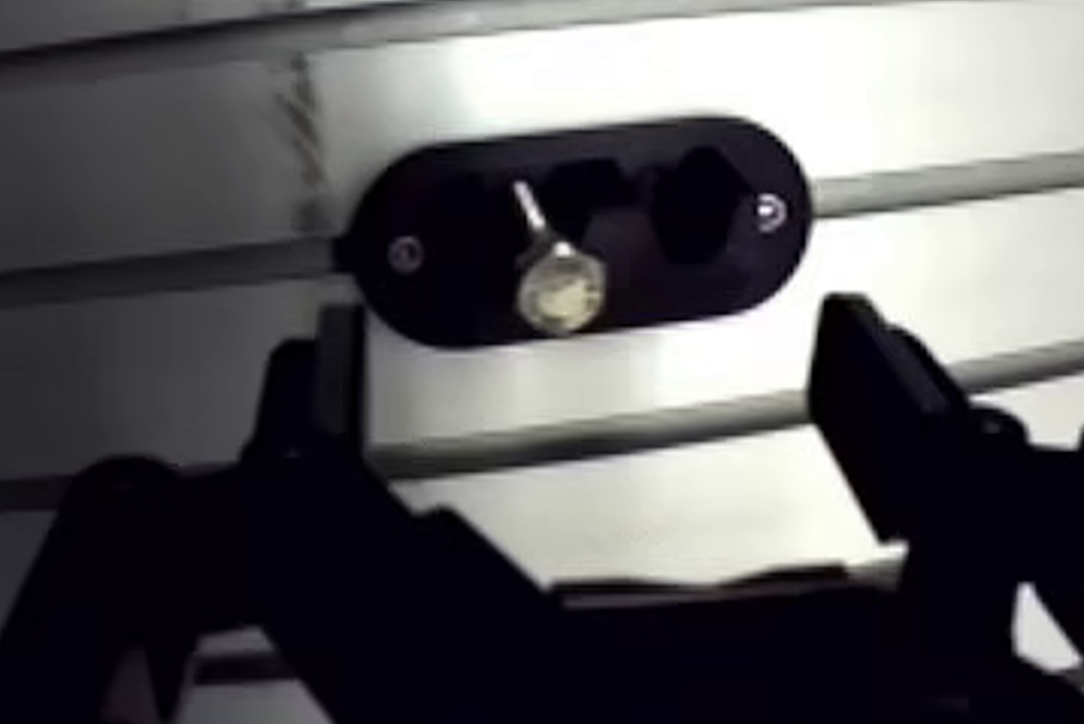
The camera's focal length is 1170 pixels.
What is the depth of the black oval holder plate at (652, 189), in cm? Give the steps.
Physical span ≈ 10.6 cm
Edge pixels: (337, 259), (809, 208)
Span in pixels = √((809 - 337)² + (259 - 208)²) = 475 px
Depth = focal length · physical span / span in pixels = 1170 · 10.6 / 475 = 26.1 cm
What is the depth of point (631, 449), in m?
0.269
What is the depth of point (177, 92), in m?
0.256
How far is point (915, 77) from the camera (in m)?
0.259
